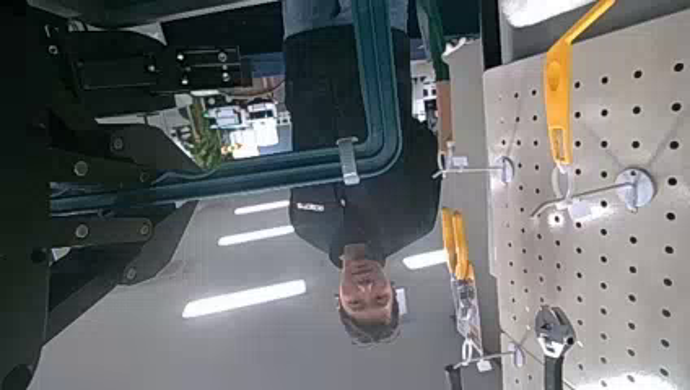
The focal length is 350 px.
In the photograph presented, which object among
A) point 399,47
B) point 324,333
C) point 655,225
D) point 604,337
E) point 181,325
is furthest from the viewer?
point 181,325

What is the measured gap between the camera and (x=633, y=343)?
334mm

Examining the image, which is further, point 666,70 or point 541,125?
point 541,125

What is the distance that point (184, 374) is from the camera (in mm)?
2823

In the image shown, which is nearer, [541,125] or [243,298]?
[541,125]

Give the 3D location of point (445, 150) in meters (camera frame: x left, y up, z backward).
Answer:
(-0.122, 0.061, -0.442)

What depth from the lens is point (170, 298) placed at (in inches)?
147.70

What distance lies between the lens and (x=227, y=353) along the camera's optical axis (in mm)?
2984

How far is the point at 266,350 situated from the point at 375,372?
0.948 m

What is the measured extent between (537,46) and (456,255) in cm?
28.4

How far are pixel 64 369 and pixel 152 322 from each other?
71.3 cm

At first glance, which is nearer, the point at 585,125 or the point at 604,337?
the point at 585,125

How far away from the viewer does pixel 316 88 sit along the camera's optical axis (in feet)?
3.200

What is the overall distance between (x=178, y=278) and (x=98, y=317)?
2.693 ft

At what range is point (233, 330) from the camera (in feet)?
10.586

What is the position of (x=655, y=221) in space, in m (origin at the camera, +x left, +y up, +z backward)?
(-0.259, -0.019, -0.295)

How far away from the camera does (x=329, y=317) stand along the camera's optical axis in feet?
10.746

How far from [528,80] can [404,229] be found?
679mm

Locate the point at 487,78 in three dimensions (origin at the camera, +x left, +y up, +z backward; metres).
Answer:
(-0.188, 0.163, -0.473)

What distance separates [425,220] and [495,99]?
630 mm

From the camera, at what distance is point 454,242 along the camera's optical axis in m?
0.482

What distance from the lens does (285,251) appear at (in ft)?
14.558

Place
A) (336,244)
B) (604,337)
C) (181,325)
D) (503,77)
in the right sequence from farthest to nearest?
(181,325)
(336,244)
(503,77)
(604,337)
